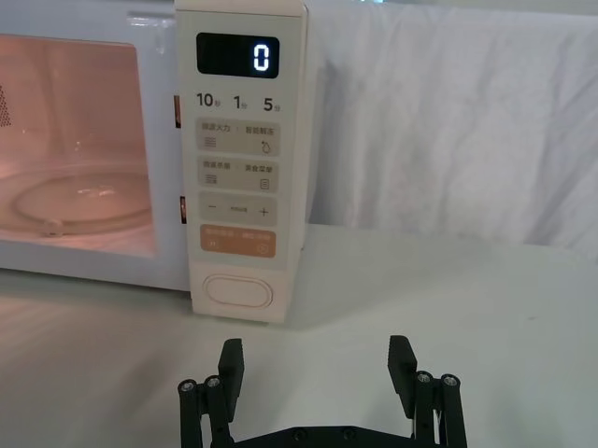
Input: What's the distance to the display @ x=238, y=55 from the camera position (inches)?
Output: 9.0
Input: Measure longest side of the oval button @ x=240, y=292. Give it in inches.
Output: 2.3
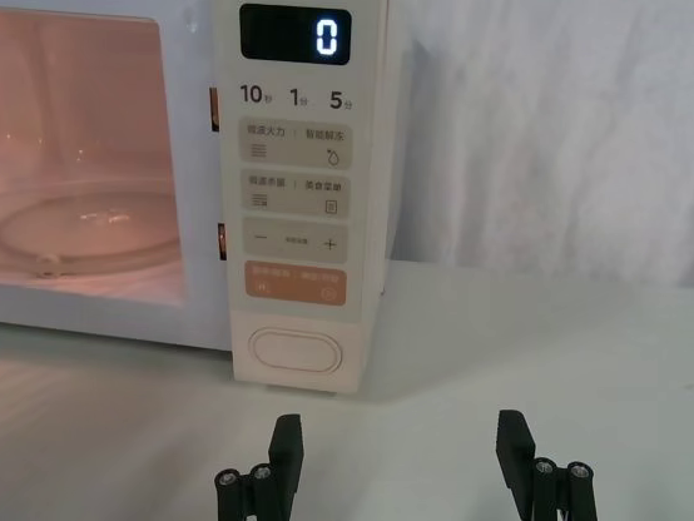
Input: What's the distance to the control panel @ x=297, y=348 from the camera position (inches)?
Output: 11.7
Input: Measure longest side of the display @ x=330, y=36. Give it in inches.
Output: 2.0
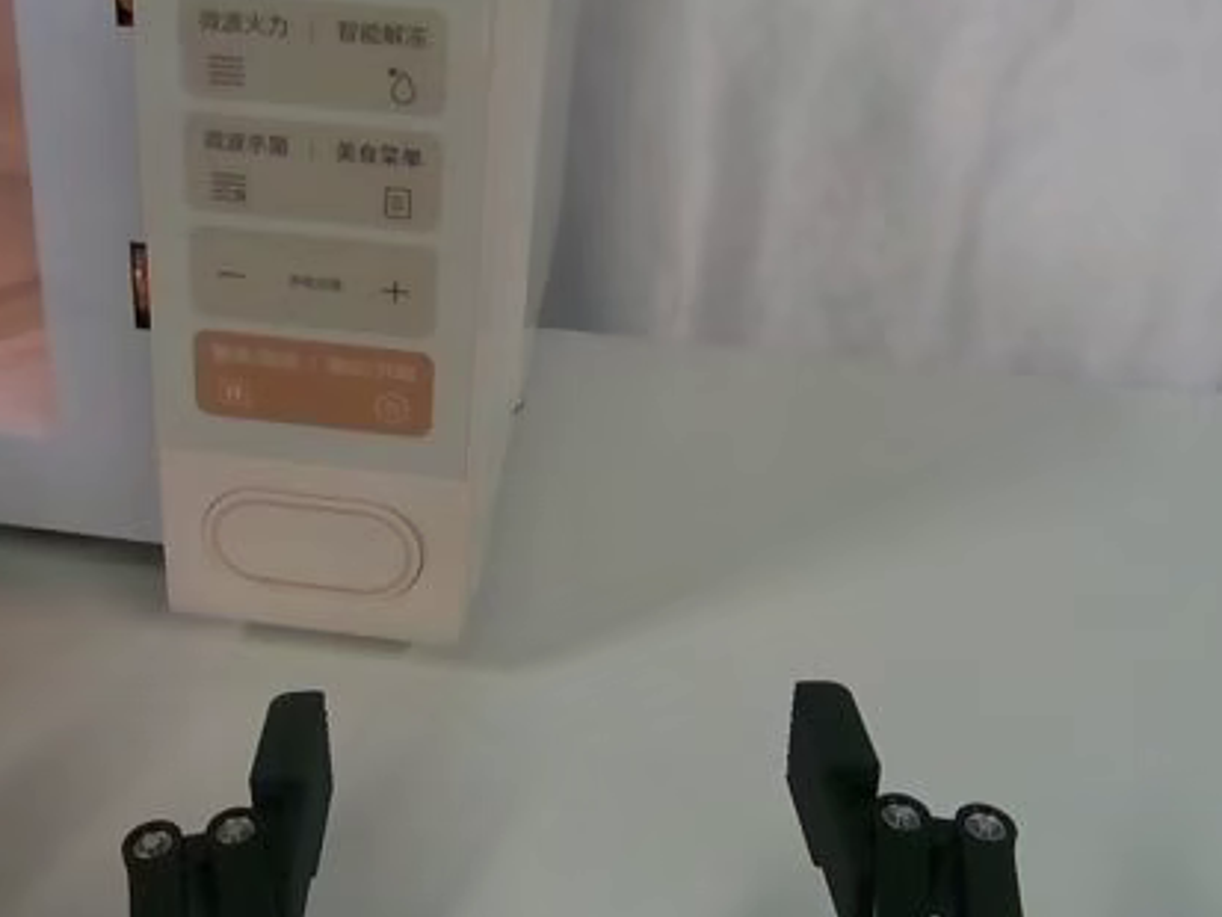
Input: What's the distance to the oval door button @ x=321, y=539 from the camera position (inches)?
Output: 11.8
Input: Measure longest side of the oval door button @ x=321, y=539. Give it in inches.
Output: 2.3
